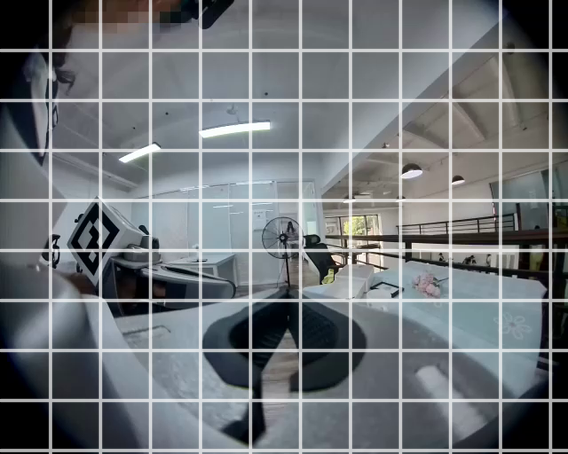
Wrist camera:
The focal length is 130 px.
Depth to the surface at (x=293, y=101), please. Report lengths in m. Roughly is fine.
~2.1 m.
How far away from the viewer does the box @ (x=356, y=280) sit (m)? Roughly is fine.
~0.7 m.
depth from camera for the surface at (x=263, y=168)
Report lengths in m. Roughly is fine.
~3.1 m.
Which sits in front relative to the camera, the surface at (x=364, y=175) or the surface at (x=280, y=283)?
The surface at (x=280, y=283).
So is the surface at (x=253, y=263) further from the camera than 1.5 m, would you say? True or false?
True.
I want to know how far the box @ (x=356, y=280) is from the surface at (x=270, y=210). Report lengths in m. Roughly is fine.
~2.6 m.
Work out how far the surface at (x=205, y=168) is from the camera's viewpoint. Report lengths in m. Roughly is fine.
~2.9 m.
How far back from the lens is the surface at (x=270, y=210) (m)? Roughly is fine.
~3.0 m.
